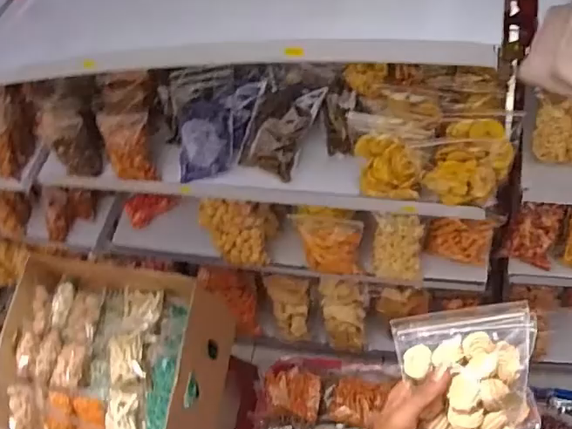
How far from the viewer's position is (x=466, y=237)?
964mm

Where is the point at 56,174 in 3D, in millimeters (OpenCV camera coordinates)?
(-490, -81, 1048)

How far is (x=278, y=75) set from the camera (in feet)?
2.90

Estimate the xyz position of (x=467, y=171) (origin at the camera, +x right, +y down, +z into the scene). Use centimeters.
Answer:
(23.6, -5.8, 67.2)

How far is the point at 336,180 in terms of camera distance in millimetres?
820

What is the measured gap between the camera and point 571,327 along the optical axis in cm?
125.2

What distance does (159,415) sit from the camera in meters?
0.98

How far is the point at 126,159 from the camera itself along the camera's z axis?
91.8 cm

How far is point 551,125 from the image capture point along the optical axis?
692mm

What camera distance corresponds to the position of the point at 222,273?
57.07 inches

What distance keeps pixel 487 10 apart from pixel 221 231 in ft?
2.35

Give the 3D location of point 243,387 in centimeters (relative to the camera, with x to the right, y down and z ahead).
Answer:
(-13.6, 47.1, 144.2)

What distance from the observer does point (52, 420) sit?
3.552 feet
